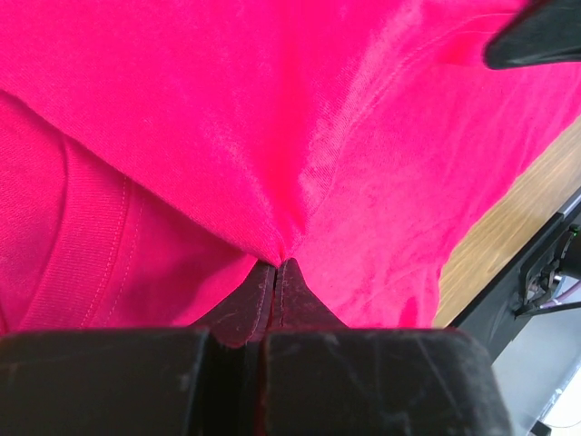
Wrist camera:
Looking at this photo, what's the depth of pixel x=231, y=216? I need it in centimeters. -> Approximately 13.5 centimeters.
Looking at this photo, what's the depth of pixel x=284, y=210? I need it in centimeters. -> Approximately 15.1 centimeters.
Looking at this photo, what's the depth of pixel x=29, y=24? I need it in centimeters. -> Approximately 9.9 centimeters.
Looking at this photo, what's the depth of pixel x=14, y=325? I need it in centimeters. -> Approximately 11.7 centimeters.
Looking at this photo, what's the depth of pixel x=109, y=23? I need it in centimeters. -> Approximately 10.8 centimeters.
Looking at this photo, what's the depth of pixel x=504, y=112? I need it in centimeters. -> Approximately 26.6 centimeters.
